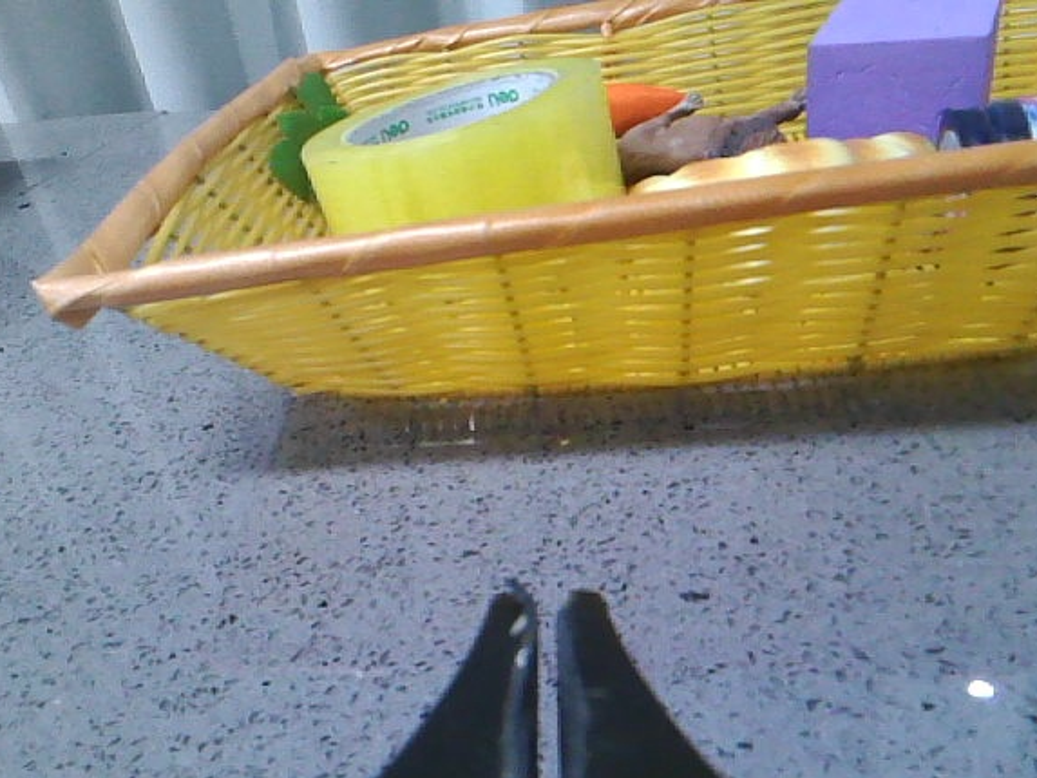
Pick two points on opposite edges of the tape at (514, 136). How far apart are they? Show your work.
Physical size ≈ 10.7 cm
Edge pixels: (306, 167), (610, 123)
Size in the image = √((610 − 306)² + (167 − 123)²) = 307 px
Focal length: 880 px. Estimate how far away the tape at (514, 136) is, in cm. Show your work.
Distance = focal length × physical size ÷ size in the image = 880 × 10.7 ÷ 307 = 30.7 cm
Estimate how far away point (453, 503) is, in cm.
22.9
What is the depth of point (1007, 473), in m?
0.213
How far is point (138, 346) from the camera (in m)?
0.334
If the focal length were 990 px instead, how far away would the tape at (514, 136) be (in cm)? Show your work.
Distance = focal length × physical size ÷ size in the image = 990 × 10.7 ÷ 307 = 34.5 cm
